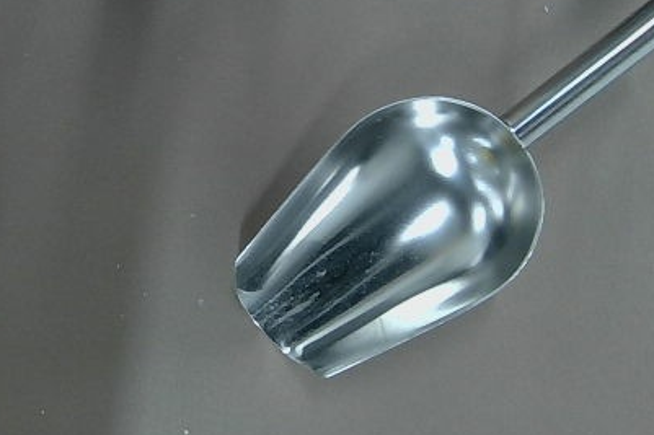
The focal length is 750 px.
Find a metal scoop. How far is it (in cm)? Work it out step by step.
Position in the image: (415, 219)
Edge pixels: (413, 99), (540, 226)
Apparent size = sqrt((540 - 413)^2 + (226 - 99)^2) = 180 px
True size ≈ 7.8 cm
Distance = focal length * true size / apparent size = 750 * 7.8 / 180 = 32.5 cm
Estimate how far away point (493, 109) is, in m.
0.37
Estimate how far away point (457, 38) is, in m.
0.37
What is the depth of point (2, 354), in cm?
36.6
